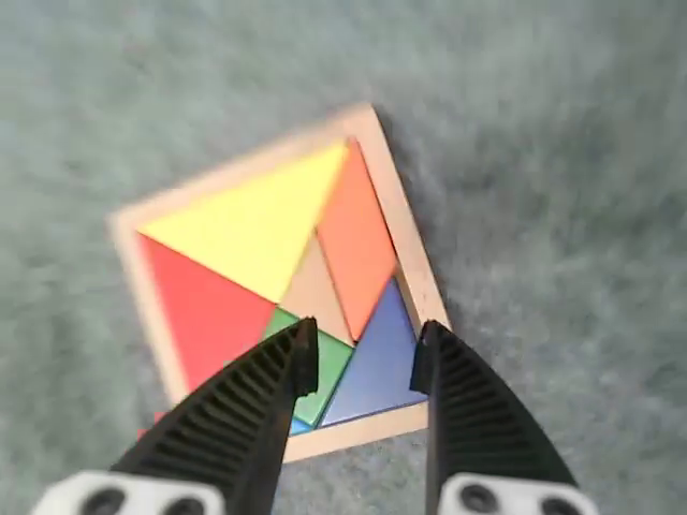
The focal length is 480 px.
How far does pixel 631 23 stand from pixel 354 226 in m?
0.119

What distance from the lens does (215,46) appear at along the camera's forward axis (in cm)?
20.2

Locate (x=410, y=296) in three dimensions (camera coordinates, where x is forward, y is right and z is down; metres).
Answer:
(0.183, 0.021, 0.015)

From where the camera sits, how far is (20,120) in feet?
0.740

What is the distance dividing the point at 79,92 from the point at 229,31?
2.99 inches

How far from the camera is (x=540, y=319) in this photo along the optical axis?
180 millimetres

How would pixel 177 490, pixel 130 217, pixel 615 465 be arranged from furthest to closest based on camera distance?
pixel 130 217 > pixel 615 465 > pixel 177 490

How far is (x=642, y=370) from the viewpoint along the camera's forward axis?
173 millimetres

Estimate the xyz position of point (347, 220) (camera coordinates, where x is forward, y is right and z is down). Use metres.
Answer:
(0.184, -0.003, -0.014)

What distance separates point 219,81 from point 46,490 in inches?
8.23

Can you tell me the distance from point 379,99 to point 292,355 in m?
0.114

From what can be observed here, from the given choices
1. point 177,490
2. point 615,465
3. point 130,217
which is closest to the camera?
point 177,490

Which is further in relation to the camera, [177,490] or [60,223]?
[60,223]

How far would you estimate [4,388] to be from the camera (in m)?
0.235

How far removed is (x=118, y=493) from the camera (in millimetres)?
72

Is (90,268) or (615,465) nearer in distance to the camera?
(615,465)

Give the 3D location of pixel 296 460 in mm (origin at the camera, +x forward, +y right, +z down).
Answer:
(204, -24, 85)

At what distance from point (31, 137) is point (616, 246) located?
0.254m

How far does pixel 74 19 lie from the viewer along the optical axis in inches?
8.49

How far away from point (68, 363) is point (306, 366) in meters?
0.162

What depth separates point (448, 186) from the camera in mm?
185

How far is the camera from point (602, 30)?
0.169m
